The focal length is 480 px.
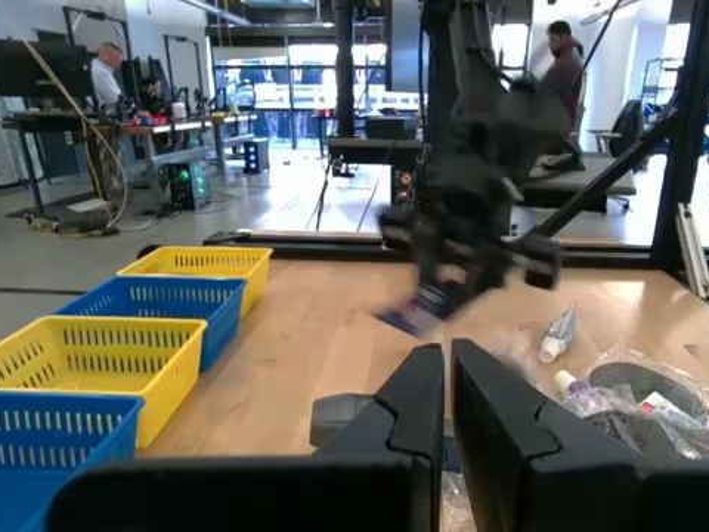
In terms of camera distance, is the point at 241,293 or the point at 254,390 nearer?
the point at 254,390

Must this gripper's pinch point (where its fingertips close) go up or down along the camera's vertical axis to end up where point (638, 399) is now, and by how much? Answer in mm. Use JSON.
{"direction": "down", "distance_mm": 94}

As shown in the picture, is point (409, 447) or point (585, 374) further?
point (585, 374)

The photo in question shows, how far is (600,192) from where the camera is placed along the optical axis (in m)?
0.745

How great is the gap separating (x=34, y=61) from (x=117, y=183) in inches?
37.77

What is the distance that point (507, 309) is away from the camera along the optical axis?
0.597 m

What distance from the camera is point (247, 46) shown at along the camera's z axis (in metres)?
4.309

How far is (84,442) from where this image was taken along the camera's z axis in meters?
0.347

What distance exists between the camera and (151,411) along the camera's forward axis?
0.369m

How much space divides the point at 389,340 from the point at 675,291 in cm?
43.0

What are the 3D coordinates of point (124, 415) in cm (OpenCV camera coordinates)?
(-14.7, 9.7, 31.9)

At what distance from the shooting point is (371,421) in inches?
2.65

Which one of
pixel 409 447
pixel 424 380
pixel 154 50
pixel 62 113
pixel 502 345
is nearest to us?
pixel 409 447

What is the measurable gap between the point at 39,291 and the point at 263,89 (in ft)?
8.356

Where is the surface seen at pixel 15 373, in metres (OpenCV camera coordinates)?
(-0.285, 0.091, 0.428)

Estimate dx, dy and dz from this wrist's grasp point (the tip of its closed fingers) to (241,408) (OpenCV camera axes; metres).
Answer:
(-0.117, 0.103, 0.315)

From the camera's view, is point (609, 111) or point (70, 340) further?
point (609, 111)

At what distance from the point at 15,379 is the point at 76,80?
3910 millimetres

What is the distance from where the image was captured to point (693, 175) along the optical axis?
67.4 centimetres

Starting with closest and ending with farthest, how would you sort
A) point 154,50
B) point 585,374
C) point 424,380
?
point 424,380 → point 585,374 → point 154,50

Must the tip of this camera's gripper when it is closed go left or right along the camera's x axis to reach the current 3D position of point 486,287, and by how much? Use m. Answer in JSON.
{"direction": "right", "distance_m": 0.103}

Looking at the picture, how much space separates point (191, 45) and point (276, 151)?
1122mm

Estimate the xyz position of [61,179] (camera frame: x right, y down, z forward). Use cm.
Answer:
(-254.6, -75.3, 441.1)

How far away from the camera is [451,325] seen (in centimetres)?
56.2

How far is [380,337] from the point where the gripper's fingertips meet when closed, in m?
0.433

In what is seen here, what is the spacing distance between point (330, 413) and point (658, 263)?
0.637m

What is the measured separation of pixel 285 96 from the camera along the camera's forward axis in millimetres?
4324
